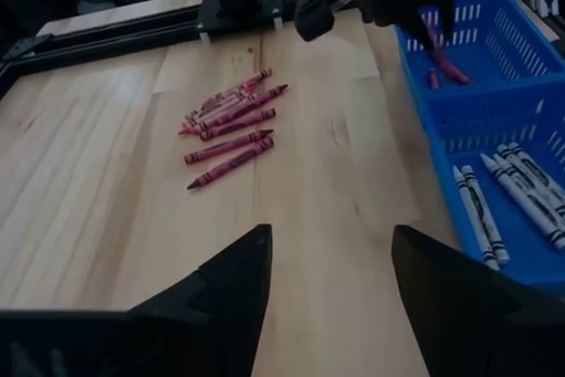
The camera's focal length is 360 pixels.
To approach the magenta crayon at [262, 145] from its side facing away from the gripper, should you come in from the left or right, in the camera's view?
Left
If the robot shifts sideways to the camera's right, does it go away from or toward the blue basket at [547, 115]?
Toward
